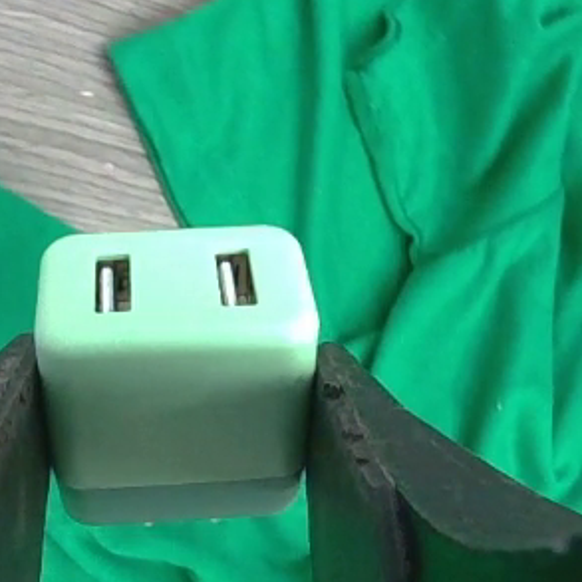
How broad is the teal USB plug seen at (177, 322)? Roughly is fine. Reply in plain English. Edge to edge, the teal USB plug seen at (177, 322) spans 0.04 m.
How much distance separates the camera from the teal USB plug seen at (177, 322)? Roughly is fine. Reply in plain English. The distance from the camera to the teal USB plug seen at (177, 322) comes out to 0.12 m.
